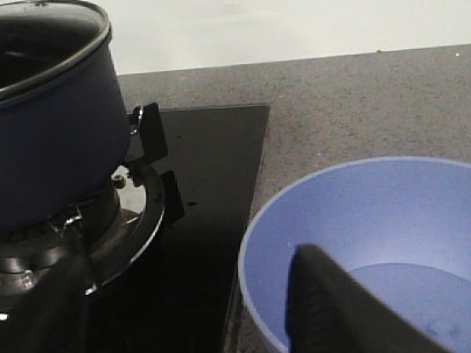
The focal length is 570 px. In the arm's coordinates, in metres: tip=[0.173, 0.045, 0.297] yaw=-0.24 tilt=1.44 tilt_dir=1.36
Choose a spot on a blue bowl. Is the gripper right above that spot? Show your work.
Blue bowl: at (447, 240)
Going straight down, the gripper lands: below the picture
Gap right in the picture ≈ 0.116 m
Gap up in the picture ≈ 0.157 m
Picture right, in the arm's axes = (cos(yaw), sin(yaw)) = (cos(-0.24), sin(-0.24)) = (0.971, -0.238)
Picture up, in the arm's axes = (-sin(yaw), cos(yaw)) = (0.238, 0.971)
Move = gap right * picture right + gap up * picture up = 0.116 * (0.971, -0.238) + 0.157 * (0.238, 0.971) = (0.150, 0.125) m
Goal = tip + move = (0.173, 0.045) + (0.150, 0.125) = (0.323, 0.170) m
Distance to move = sqrt(0.150^2 + 0.125^2) = 0.195 m
Lined up (within 0.02 m)? 0.195 >= 0.02, so no
